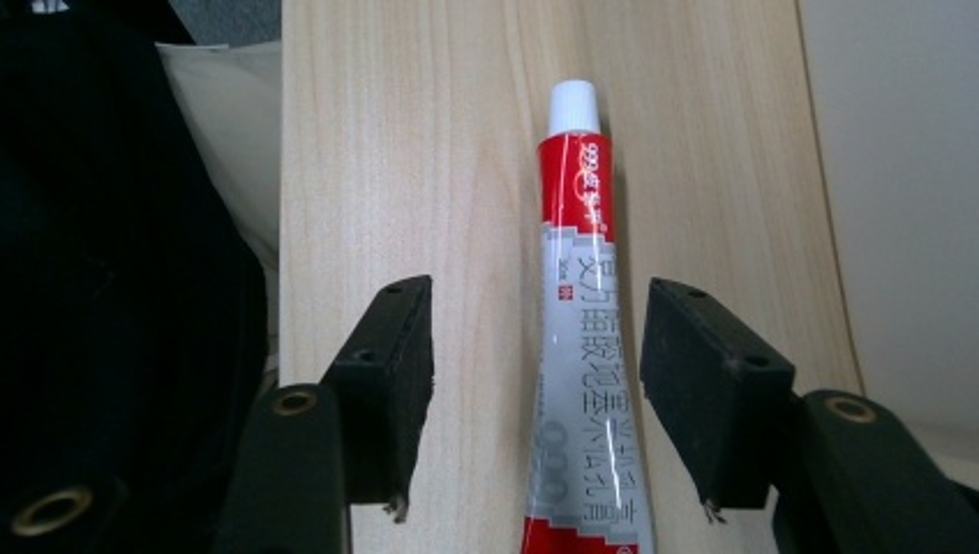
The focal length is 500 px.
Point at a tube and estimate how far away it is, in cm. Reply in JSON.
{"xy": [589, 518], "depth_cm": 12.5}
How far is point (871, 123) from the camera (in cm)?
12.4
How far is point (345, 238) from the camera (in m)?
0.160
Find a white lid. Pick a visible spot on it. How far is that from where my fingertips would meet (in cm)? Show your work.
Where the fingertips would meet: at (528, 306), depth ≈ 11.2 cm
White lid: at (573, 95), depth ≈ 14.3 cm
Ahead = object depth − fingertip depth = 14.3 − 11.2 = 3.1 cm
Right of the fingertips ≈ 1.5 cm
Down from the fingertips ≈ -5.8 cm
Total distance = √(ahead² + right² + down²) = √(3.1² + 1.5² + (-5.8)²) = 6.7 cm
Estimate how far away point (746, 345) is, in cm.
7.3
